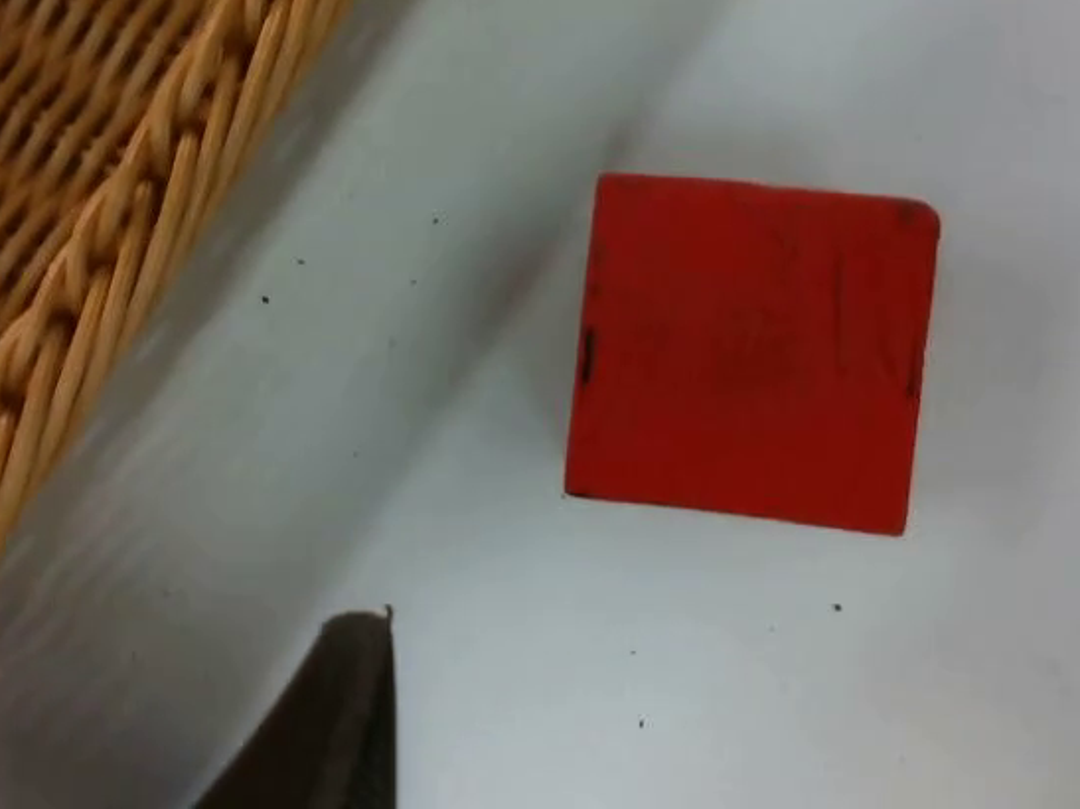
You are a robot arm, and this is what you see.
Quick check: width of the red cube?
0.048 m.
